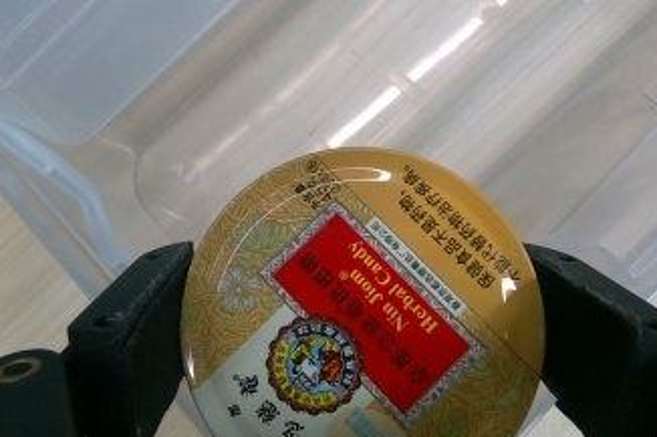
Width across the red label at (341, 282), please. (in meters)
0.014 m
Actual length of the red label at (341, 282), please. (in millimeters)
34 mm
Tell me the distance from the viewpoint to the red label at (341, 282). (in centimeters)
7.9 cm
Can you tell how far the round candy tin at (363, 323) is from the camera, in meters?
0.079 m
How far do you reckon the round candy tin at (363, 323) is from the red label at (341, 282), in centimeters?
0.8 cm
